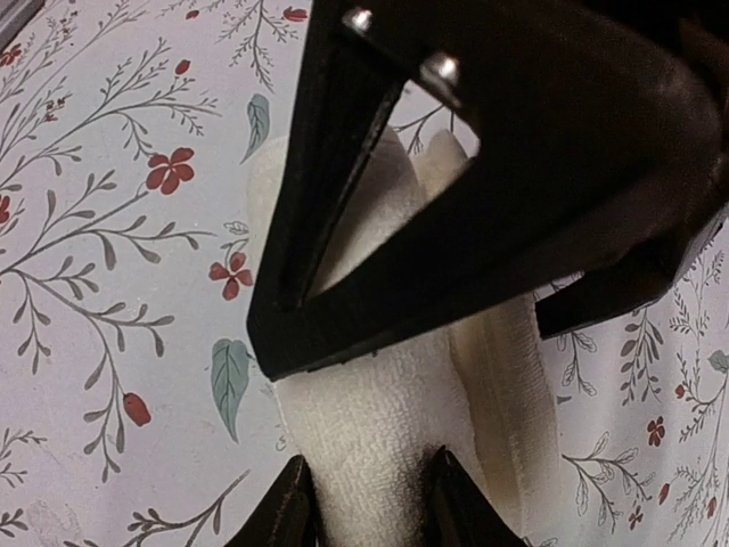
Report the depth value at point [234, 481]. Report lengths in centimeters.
10.4
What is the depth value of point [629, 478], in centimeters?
13.8
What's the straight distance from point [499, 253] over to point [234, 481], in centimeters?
11.0
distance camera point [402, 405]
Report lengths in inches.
3.4
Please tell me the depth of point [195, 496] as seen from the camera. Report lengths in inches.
3.9
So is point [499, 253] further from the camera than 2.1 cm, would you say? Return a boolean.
true
